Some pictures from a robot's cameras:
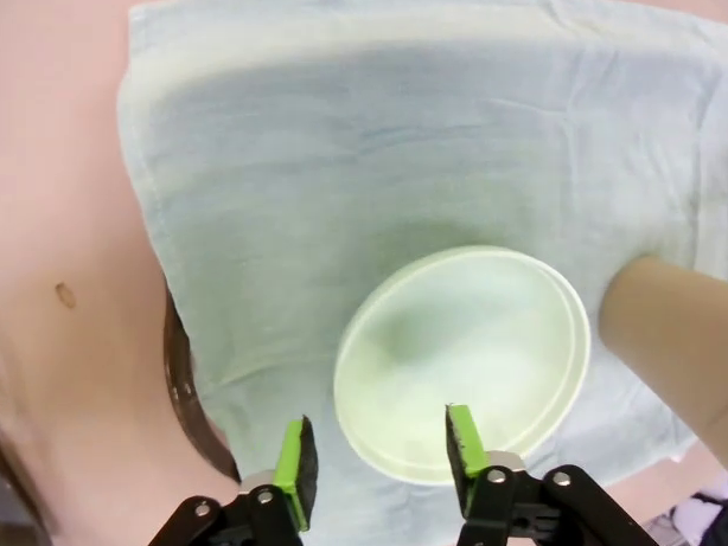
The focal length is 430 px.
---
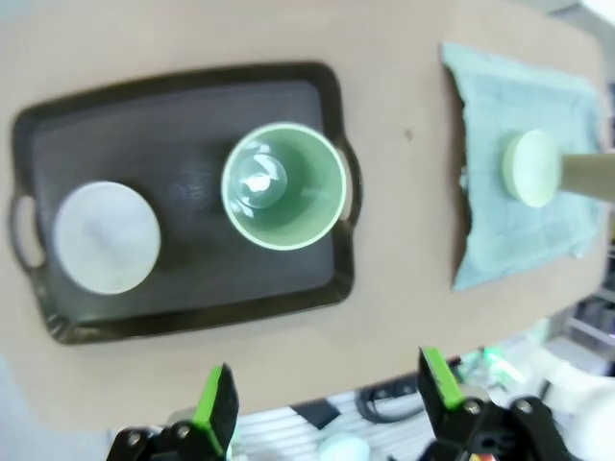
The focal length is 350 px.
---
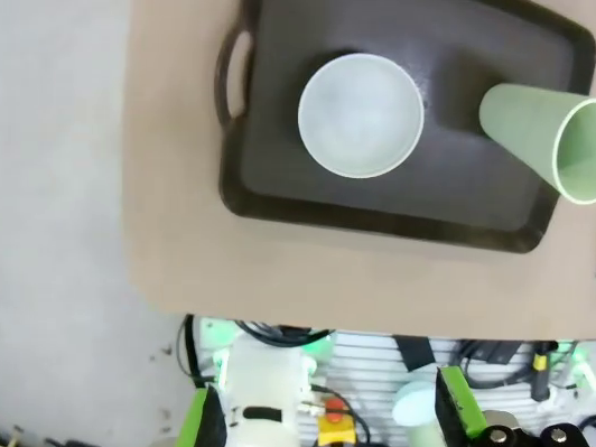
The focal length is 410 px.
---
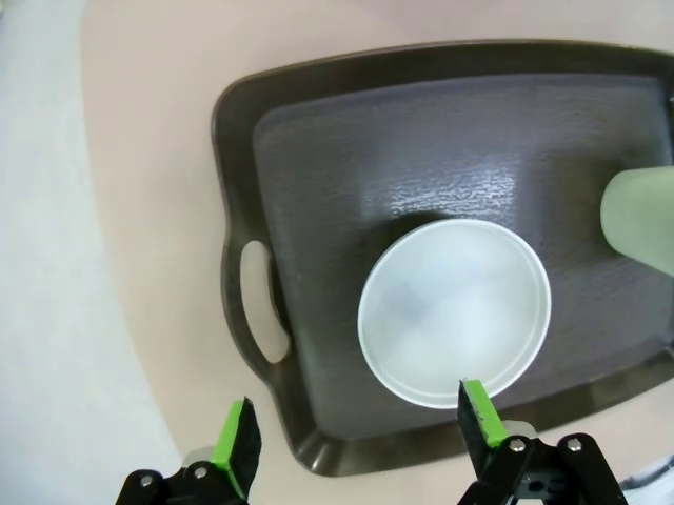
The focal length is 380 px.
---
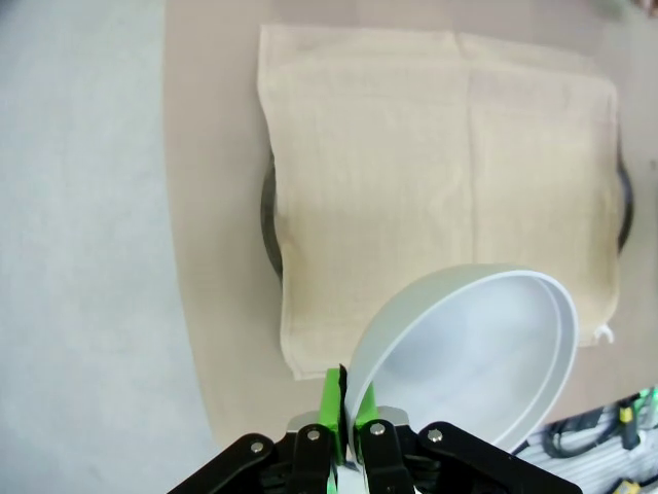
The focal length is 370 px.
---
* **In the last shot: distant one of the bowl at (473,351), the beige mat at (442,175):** the beige mat
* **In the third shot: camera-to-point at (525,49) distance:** 40.5 cm
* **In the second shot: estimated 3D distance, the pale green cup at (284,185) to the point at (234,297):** 15.2 cm
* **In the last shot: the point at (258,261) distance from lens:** 37.6 cm
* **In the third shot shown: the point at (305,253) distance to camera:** 49.1 cm
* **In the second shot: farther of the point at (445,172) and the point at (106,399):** the point at (445,172)
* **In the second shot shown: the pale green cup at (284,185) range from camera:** 37.7 cm
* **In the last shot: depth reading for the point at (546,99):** 37.4 cm
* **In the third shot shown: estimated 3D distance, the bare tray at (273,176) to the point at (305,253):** 10.7 cm
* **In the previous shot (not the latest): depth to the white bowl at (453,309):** 25.3 cm
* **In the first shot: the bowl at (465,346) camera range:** 20.1 cm
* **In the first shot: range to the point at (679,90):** 20.6 cm
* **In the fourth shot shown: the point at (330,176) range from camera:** 24.5 cm
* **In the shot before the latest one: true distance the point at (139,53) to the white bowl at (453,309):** 28.7 cm
